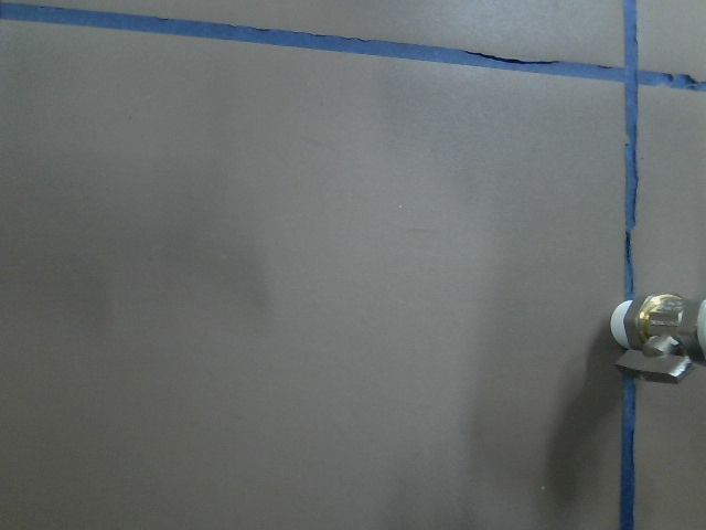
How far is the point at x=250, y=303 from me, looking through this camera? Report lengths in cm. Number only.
30.3
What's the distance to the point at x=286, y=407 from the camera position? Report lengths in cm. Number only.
30.2
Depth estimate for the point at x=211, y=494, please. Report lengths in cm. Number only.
29.3
